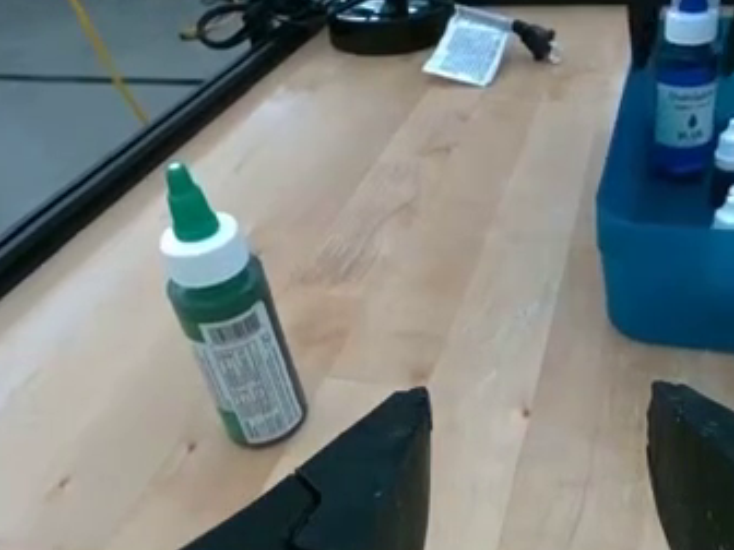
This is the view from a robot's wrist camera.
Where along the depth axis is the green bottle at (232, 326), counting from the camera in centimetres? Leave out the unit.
26.6
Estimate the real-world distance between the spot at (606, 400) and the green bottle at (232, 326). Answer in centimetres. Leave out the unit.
15.8
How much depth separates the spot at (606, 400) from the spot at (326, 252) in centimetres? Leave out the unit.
12.6
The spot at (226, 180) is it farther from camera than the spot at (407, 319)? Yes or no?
yes
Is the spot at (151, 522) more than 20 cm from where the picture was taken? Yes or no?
yes
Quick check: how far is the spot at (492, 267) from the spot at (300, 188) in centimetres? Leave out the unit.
16.0
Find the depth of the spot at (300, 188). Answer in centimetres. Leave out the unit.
48.4
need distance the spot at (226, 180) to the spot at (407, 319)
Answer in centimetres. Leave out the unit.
20.6
